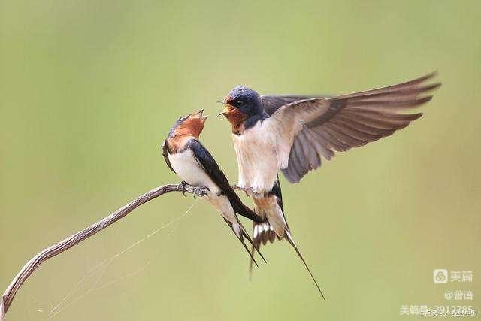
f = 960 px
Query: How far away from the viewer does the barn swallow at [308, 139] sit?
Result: 78.3cm.
